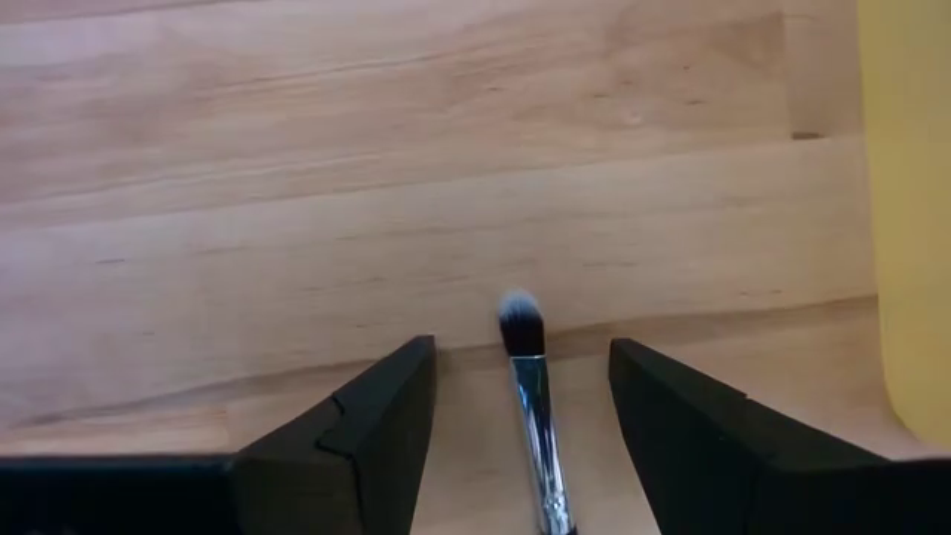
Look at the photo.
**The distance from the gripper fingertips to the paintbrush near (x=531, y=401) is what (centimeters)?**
roughly 1.1 cm

